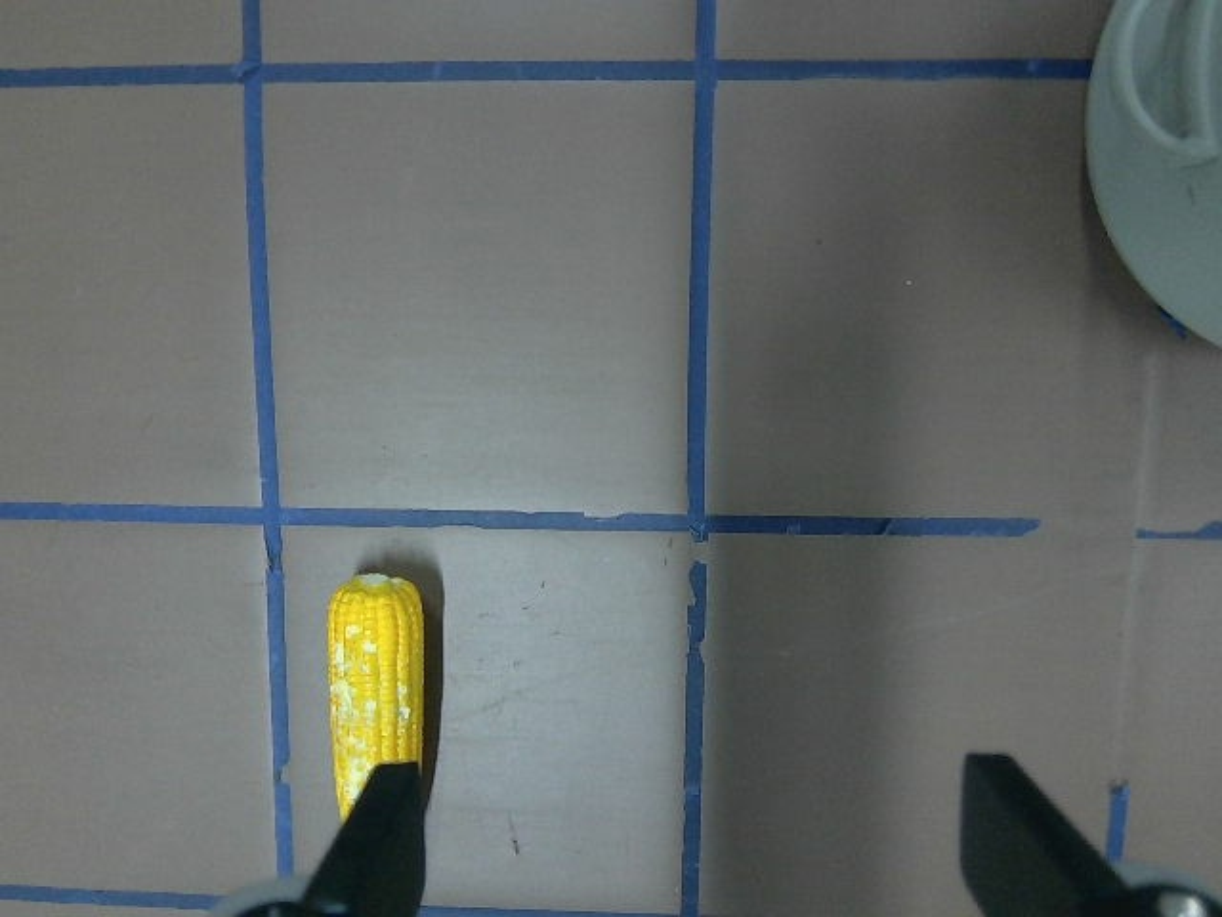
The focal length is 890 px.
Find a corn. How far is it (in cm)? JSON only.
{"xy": [375, 621], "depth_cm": 45.6}
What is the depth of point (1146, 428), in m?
0.47
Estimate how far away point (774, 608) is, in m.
0.49
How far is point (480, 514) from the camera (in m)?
0.49
